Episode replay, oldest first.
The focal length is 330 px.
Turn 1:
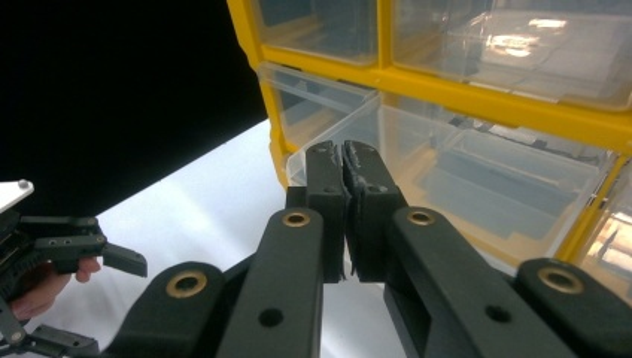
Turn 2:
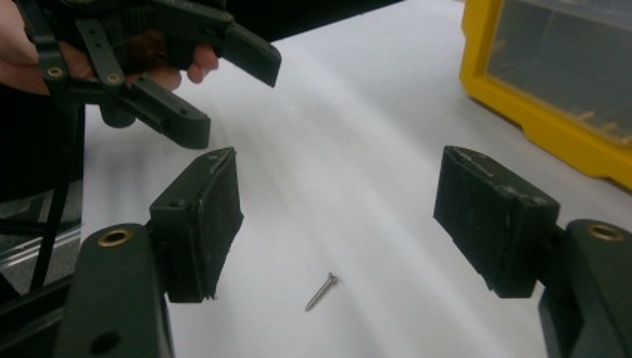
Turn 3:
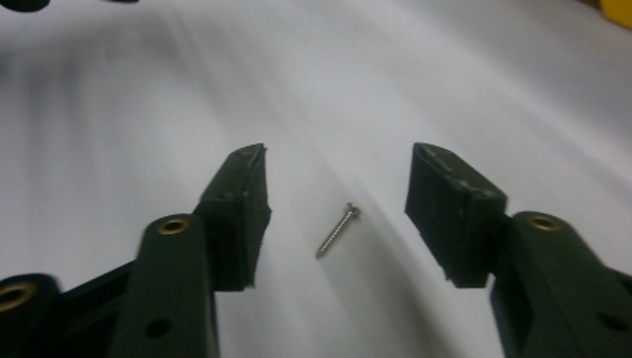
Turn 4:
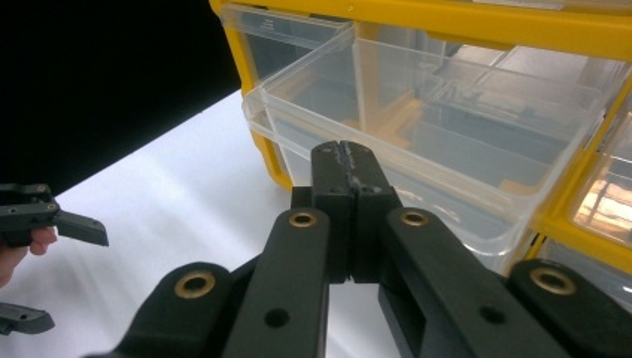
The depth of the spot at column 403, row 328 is 7.4 cm.
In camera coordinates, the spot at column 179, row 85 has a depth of 85.5 cm.
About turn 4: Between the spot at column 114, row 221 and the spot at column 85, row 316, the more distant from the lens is the spot at column 114, row 221.
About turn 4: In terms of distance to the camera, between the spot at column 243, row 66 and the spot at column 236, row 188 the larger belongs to the spot at column 236, row 188.
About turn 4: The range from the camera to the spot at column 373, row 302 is 27.0 cm.
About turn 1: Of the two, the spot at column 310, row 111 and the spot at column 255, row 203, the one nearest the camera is the spot at column 310, row 111.
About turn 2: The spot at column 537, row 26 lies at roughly 21.2 cm from the camera.
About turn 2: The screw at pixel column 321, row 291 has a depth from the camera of 18.2 cm.
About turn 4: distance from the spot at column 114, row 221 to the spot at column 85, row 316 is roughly 11.7 cm
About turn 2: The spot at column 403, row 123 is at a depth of 27.8 cm.
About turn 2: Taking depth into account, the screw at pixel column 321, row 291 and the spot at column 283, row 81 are 24.4 cm apart.
